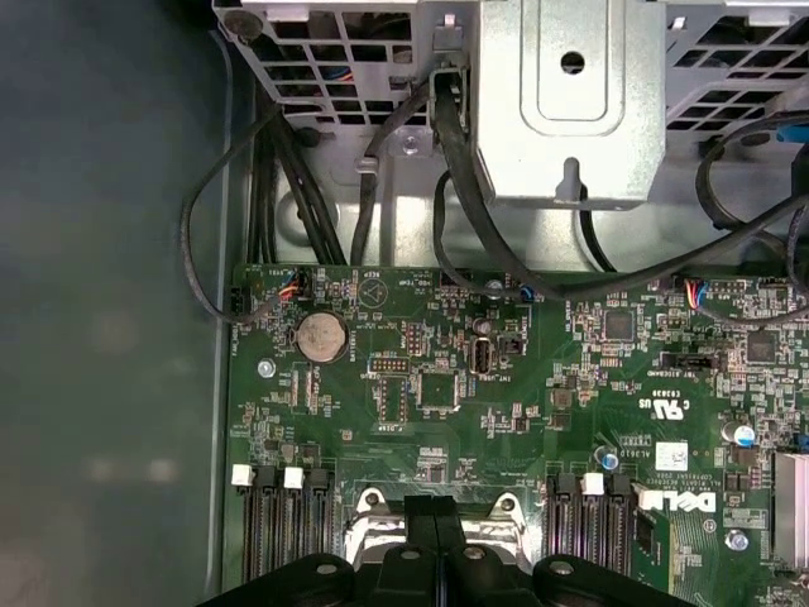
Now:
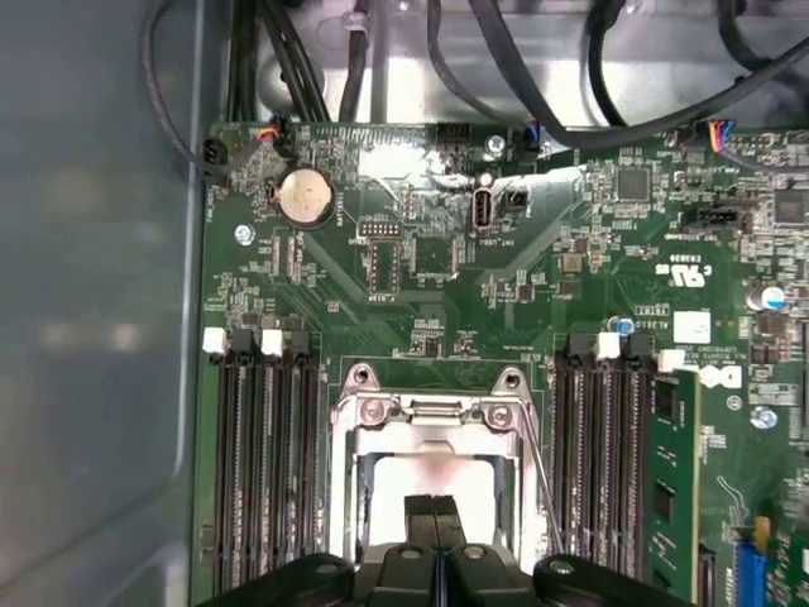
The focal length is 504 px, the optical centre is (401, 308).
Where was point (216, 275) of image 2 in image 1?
[241, 404]
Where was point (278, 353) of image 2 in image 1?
[298, 487]
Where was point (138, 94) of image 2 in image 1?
[176, 273]
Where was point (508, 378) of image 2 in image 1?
[504, 502]
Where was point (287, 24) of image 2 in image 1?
[304, 169]
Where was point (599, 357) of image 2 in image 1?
[586, 493]
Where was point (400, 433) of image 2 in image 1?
hidden
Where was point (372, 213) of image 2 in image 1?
[381, 350]
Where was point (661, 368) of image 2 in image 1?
[642, 505]
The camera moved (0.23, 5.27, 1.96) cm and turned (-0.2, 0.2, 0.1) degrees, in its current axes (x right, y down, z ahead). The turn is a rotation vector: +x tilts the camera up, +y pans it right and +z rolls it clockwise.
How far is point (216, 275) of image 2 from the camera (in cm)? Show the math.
In image 1: (241, 404)
Lens distortion: small
With the camera's turn undone = (241, 404) rotated by (0.2, -0.2, -0.1) degrees = (239, 403)
Parallax in y = 403 - 275 = 128 px
Pixels from centre = 403 - 308 = 95 px
Depth = (focal length * move down - pixels from centre * move ahead) / parallax = (504 * 5.27 - 95 * 1.96) / 128 = (2656.08 - 186.2) / 128 = 2469.88 / 128 = 19.3 cm
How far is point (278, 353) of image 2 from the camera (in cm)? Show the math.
In image 1: (298, 487)
Lens distortion: small
With the camera's turn undone = (298, 487) rotated by (0.2, -0.2, -0.1) degrees = (297, 485)
Parallax in y = 485 - 353 = 132 px
Pixels from centre = 485 - 308 = 177 px
Depth = (focal length * move down - pixels from centre * move ahead) / parallax = (504 * 5.27 - 177 * 1.96) / 132 = (2656.08 - 346.92) / 132 = 2309.16 / 132 = 17.5 cm
